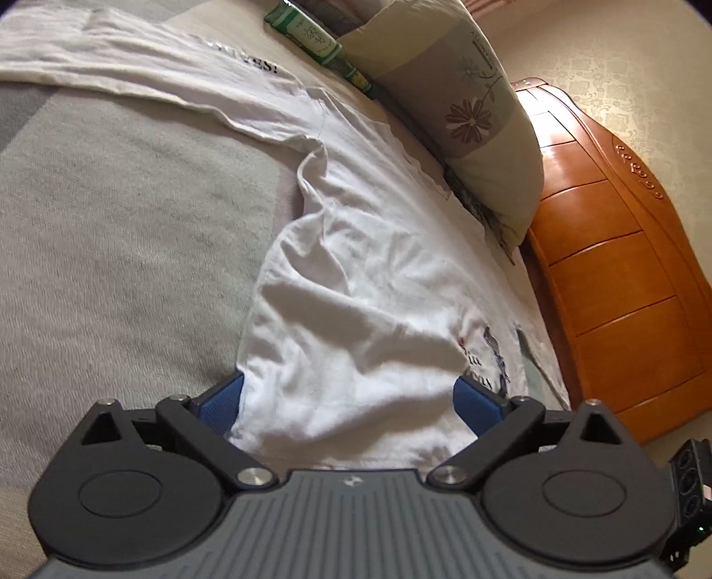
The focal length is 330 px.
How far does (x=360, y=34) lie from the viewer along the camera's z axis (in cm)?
44.3

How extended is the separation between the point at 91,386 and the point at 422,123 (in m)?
0.653

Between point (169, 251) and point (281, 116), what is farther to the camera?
point (281, 116)

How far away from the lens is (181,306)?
13.6cm

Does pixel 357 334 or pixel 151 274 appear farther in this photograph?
pixel 357 334

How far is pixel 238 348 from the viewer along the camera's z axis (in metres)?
0.150

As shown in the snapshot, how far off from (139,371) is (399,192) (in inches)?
13.68

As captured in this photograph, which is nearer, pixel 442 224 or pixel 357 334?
pixel 357 334

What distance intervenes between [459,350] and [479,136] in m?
0.493

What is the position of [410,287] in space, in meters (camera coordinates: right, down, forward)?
(0.053, -0.012, 0.301)

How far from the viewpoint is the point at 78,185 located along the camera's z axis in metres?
0.109

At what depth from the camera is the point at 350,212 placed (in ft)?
0.912

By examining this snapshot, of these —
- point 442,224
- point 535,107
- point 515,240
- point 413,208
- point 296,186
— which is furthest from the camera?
point 535,107

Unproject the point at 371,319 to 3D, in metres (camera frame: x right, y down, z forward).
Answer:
(0.013, 0.013, 0.232)

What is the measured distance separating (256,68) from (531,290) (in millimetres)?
900

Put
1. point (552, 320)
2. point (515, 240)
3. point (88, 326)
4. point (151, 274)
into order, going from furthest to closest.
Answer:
point (552, 320)
point (515, 240)
point (151, 274)
point (88, 326)

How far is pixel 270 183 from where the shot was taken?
0.218 meters

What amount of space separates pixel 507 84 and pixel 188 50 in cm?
67.1

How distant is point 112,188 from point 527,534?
192mm

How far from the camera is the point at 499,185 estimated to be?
0.663 meters

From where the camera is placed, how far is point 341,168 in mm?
305

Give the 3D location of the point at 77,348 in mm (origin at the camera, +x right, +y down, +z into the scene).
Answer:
(-105, 18, 93)

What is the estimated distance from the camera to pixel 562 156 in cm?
104.8
